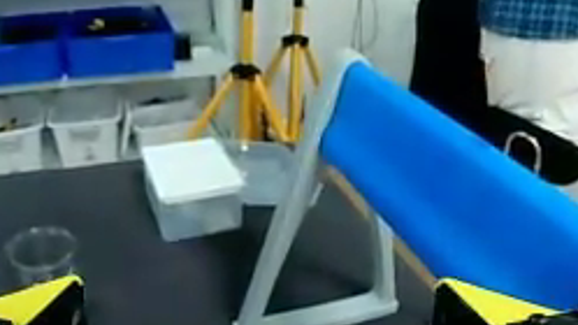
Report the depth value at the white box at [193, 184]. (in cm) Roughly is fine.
56
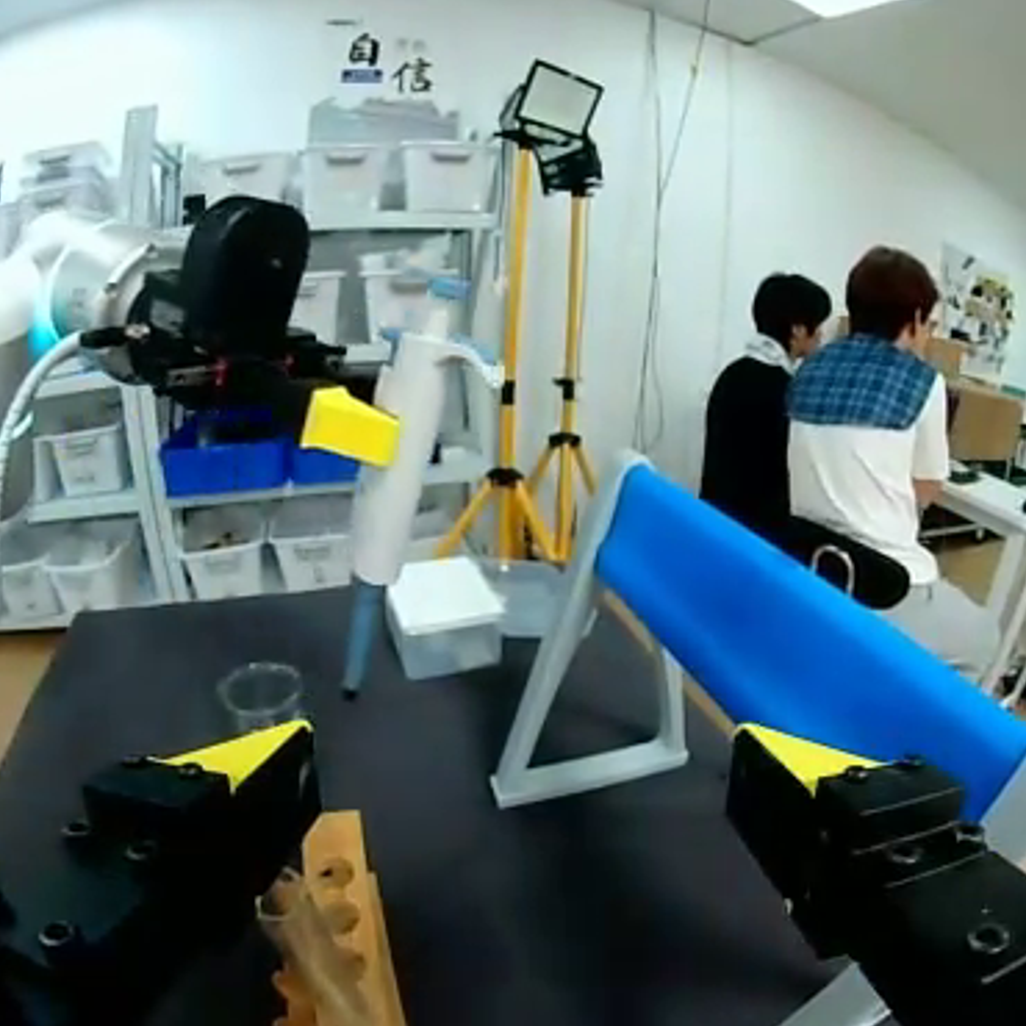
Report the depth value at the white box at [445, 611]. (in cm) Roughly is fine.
57
